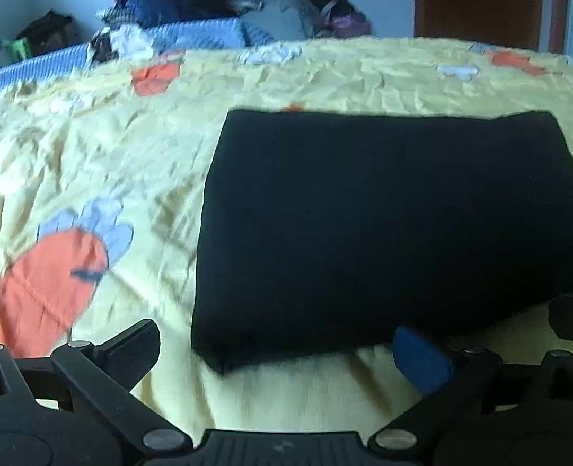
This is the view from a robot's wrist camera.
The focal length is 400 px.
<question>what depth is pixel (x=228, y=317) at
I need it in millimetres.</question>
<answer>163 millimetres.</answer>
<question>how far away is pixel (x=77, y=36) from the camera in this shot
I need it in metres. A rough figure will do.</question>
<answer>Maybe 2.24 metres.</answer>
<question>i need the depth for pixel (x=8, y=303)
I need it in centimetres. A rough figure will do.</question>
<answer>It's 21 centimetres away.</answer>
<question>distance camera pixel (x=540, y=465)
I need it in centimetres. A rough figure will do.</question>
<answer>Around 5 centimetres.</answer>
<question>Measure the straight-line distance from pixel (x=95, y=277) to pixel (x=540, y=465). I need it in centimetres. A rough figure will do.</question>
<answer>Somewhere around 24 centimetres.</answer>
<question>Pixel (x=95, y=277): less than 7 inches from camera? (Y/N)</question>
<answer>N.</answer>
